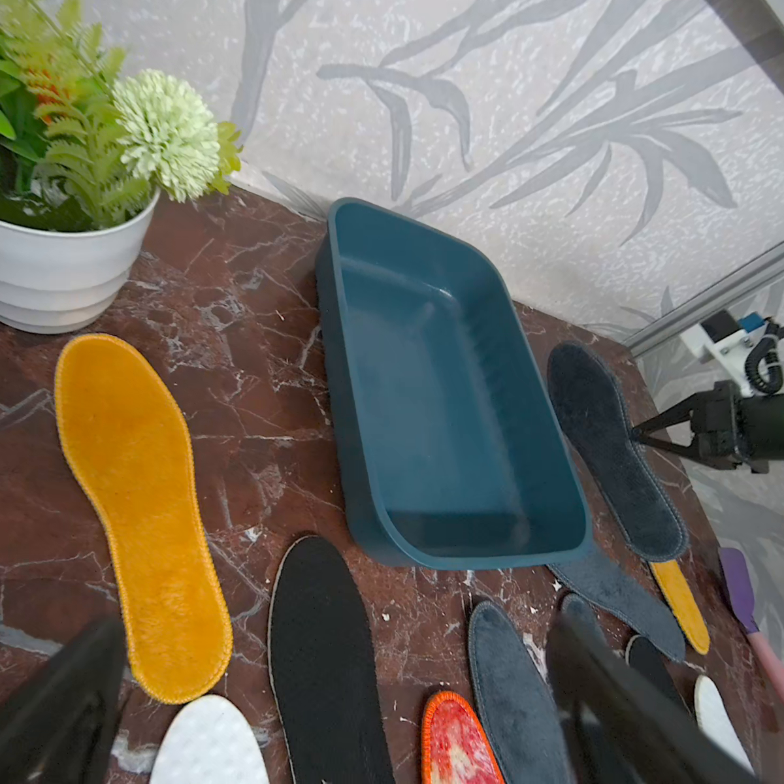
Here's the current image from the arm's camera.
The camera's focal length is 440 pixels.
Quick question: the mottled red-orange insole at (457,758) or the flower pot at (44,279), which is closer to the gripper's fingertips? the flower pot
jaws left of the black insole at (323,671)? Return a boolean. false
In the frame, which way do you look from the flower pot at (44,279) to find the black insole at (323,671): down or up? down
